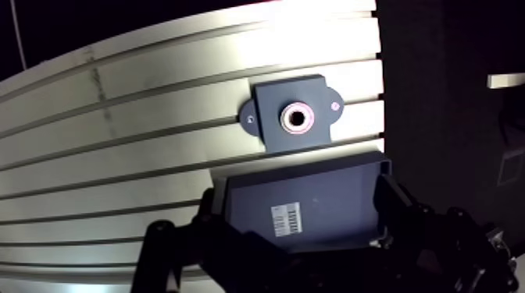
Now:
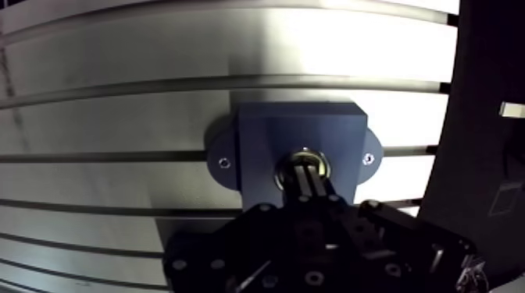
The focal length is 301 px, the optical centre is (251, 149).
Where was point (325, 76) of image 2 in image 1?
[300, 62]
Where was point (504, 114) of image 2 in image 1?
[492, 85]
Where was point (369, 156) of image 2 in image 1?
[335, 104]
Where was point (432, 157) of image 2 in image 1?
[382, 102]
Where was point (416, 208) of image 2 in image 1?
[381, 141]
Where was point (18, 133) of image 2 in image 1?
[106, 125]
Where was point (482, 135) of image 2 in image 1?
[475, 109]
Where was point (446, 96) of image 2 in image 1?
[380, 60]
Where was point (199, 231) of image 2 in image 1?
[238, 174]
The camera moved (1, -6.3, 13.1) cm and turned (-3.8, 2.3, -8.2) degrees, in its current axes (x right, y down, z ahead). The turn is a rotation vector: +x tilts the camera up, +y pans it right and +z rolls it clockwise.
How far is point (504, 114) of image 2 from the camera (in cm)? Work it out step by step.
In image 1: (492, 85)
Lens distortion: too large to triangulate
Estimated depth ≈ 118.1 cm
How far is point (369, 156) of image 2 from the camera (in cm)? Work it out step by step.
In image 1: (335, 104)
Lens distortion: too large to triangulate
Estimated depth ≈ 19.2 cm
